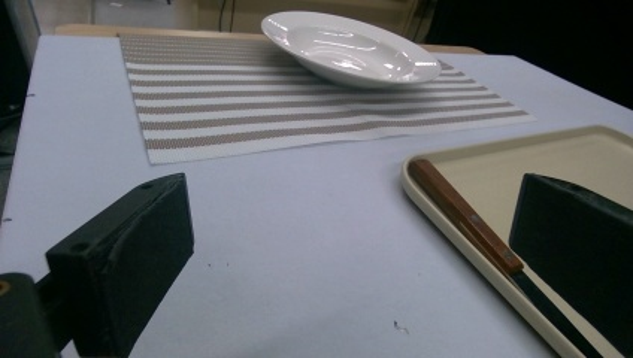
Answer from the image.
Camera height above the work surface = 13.9 cm.
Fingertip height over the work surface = 7.1 cm.
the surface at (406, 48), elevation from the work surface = 3.1 cm.
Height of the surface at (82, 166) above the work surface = 0.0 cm.
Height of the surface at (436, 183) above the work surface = 1.7 cm.
